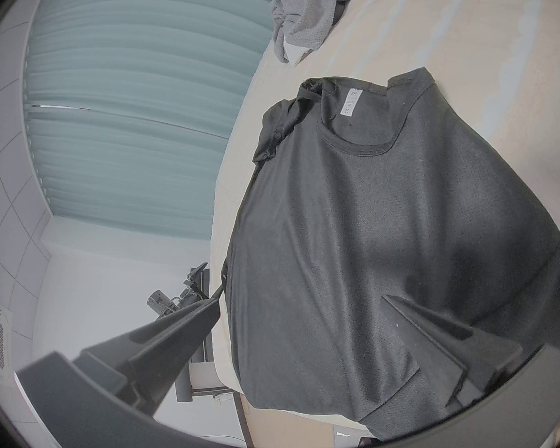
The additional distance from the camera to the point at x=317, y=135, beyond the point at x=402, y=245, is 9.7 centimetres.
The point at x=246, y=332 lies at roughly 32.2 centimetres from the camera.
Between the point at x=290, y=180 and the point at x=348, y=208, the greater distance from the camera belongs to the point at x=290, y=180.
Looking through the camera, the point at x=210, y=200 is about 209.4 centimetres away.
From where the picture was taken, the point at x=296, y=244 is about 21.3 centimetres away.
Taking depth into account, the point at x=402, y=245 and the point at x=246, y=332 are 33.5 centimetres apart.
